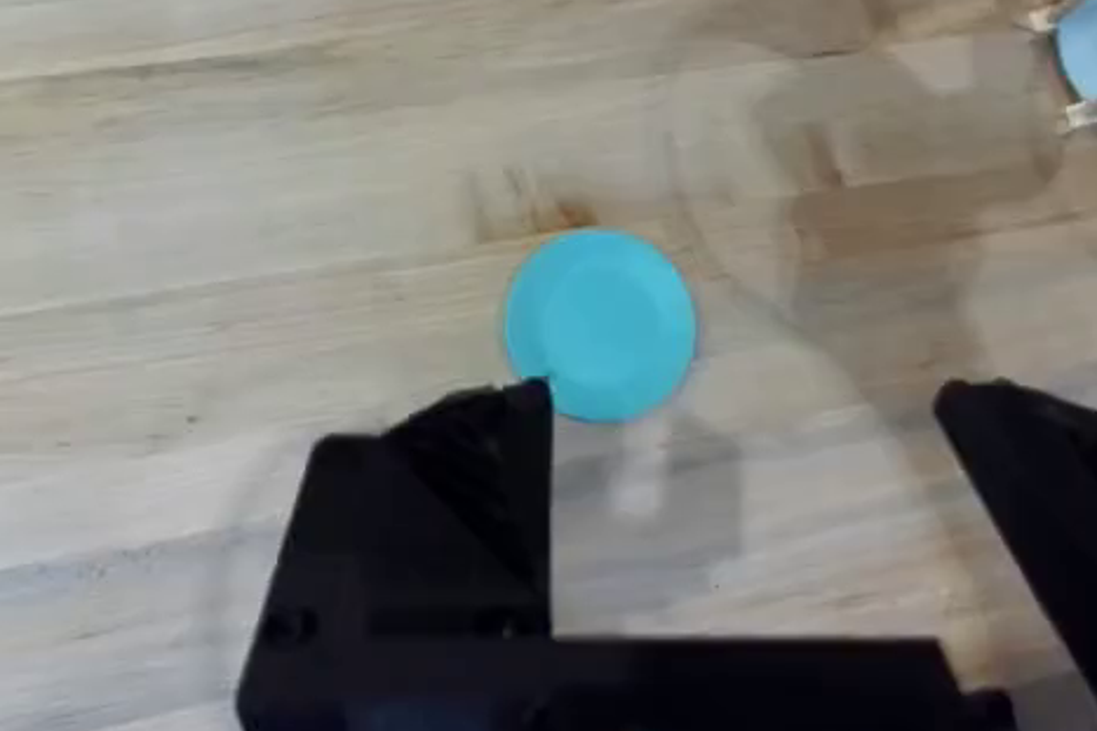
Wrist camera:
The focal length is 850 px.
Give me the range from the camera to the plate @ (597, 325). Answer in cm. The camera is 51.1 centimeters from the plate @ (597, 325).
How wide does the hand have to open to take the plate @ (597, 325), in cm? 11.5 centimeters wide.
